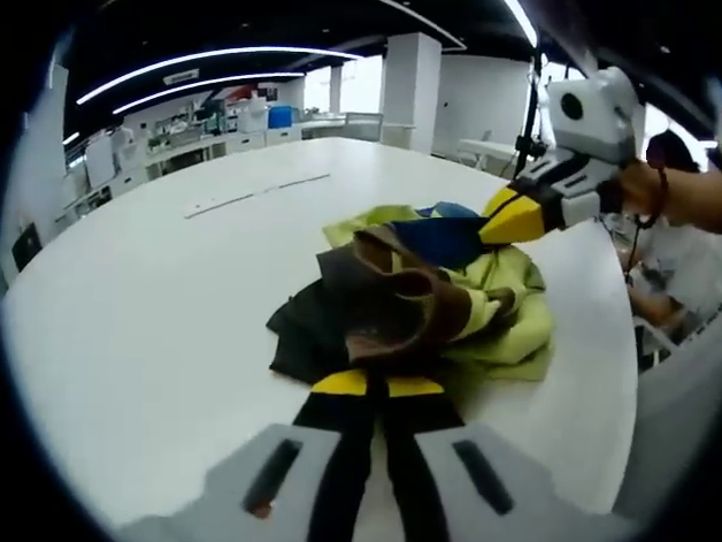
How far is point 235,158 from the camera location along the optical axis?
0.71 m

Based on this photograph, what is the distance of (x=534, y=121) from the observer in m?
0.57

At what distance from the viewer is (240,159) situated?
2.199 ft

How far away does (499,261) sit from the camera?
15.4 cm

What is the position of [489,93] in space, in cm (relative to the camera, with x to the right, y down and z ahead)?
(234.7, -333.0, 319.7)

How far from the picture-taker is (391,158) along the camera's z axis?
65.2 centimetres

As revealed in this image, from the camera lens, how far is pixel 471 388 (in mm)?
126

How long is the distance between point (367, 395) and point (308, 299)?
0.274 ft

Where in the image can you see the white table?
[144, 308]

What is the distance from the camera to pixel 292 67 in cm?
460.6

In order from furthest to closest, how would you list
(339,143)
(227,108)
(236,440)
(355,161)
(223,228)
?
(227,108) > (339,143) > (355,161) > (223,228) > (236,440)

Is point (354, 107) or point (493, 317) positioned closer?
point (493, 317)

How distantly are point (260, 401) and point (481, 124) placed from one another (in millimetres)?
5089

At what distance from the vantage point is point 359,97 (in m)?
4.62

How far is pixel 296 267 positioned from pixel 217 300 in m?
0.08

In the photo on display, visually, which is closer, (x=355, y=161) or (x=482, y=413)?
(x=482, y=413)

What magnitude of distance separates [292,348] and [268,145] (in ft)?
7.82

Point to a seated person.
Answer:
(675, 227)

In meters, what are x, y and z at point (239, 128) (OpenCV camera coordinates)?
(-1.273, -1.460, 1.982)
